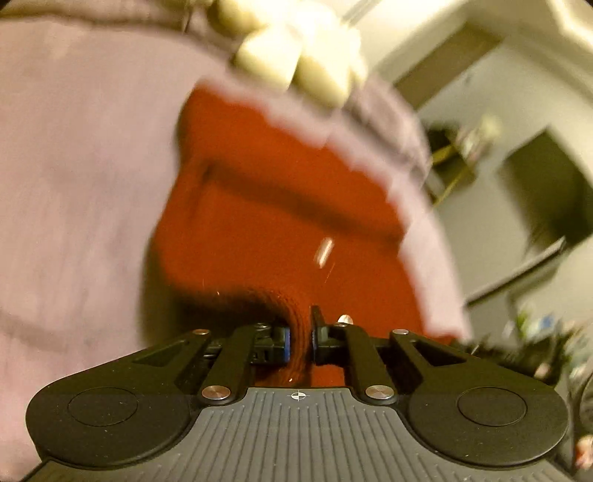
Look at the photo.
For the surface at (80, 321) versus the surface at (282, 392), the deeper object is the surface at (80, 321).
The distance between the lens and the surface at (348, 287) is 0.38 m.
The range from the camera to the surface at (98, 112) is 0.27 m.
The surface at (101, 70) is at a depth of 0.30 m.
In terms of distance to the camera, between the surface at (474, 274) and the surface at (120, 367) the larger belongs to the surface at (474, 274).
